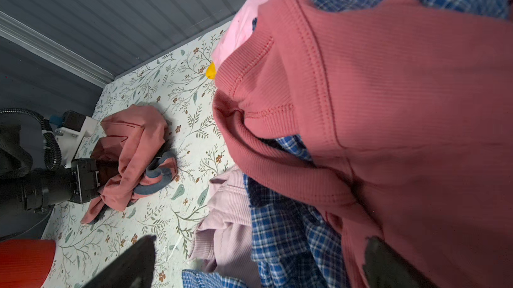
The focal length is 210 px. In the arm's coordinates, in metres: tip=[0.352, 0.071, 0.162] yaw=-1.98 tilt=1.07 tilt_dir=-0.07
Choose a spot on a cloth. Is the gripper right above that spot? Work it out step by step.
Cloth: at (134, 128)
Going straight down, the gripper lands at: (308, 250)
Offset right in the picture ≈ -0.333 m
Offset up in the picture ≈ 0.196 m
Picture right, in the arm's axes = (cos(yaw), sin(yaw)) = (cos(-1.98), sin(-1.98)) = (-0.398, -0.917)
Picture up, in the arm's axes = (-sin(yaw), cos(yaw)) = (0.917, -0.398)
Move = offset right * picture right + offset up * picture up = -0.333 * (-0.398, -0.917) + 0.196 * (0.917, -0.398) = (0.312, 0.227) m
New position = tip + move = (0.352, 0.071) + (0.312, 0.227) = (0.664, 0.298) m
Length of the move = sqrt(0.312^2 + 0.227^2) = 0.386 m
Lined up (within 0.02 m)? 0.386 >= 0.02, so no
